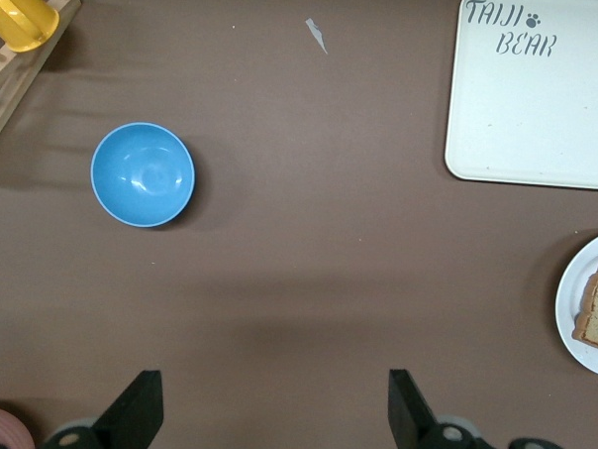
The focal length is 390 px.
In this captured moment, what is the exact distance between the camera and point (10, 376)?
569 mm

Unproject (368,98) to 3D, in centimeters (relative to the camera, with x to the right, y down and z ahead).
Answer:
(9.8, -17.7, 54.2)

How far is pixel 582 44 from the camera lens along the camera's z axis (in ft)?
1.760

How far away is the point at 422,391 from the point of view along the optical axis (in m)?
0.571

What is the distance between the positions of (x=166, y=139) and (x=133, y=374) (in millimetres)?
350

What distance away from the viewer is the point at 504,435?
57.6cm

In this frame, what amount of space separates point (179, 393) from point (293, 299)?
0.738 feet

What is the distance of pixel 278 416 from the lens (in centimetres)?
57.4

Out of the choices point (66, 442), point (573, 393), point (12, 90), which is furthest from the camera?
point (573, 393)

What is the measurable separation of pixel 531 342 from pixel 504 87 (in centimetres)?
37.6

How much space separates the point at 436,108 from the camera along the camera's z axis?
54.3 centimetres

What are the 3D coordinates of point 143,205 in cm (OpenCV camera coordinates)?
(-21.9, -2.6, 53.9)

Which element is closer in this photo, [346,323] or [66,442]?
[66,442]

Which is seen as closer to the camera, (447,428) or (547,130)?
(447,428)

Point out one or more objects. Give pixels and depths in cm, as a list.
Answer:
- white plate (570, 299): 54.8 cm

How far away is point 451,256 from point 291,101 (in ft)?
1.053

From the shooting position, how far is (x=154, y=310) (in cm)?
56.2

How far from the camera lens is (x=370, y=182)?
550mm
